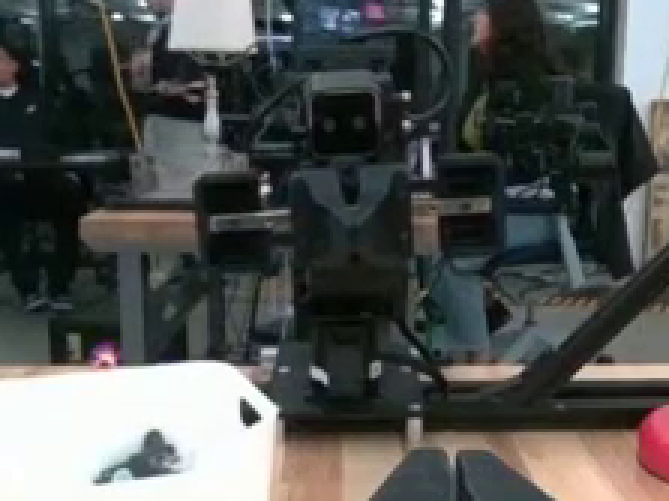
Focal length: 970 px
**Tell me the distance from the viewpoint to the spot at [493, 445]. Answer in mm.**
About 725mm

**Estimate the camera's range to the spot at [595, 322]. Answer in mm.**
About 753mm

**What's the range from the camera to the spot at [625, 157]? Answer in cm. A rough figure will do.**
About 209cm

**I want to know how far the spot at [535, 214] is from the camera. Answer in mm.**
About 2324mm

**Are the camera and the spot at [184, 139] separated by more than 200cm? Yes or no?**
Yes

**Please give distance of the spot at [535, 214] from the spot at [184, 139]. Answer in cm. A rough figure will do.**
About 108cm

